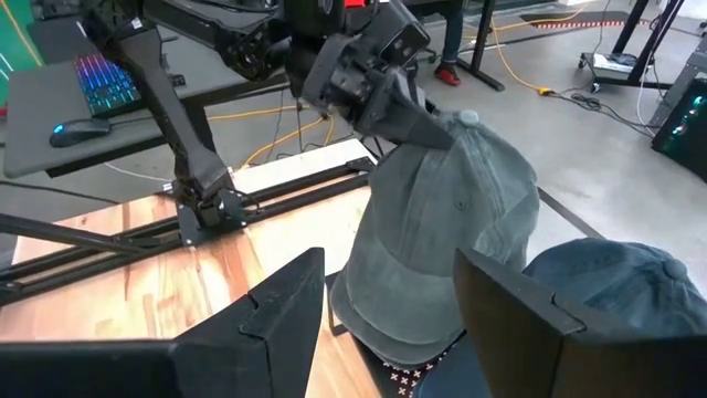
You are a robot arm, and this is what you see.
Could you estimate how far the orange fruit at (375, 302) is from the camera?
not in view
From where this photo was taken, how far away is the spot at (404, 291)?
1.2 feet
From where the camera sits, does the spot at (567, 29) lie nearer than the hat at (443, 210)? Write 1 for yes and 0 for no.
0
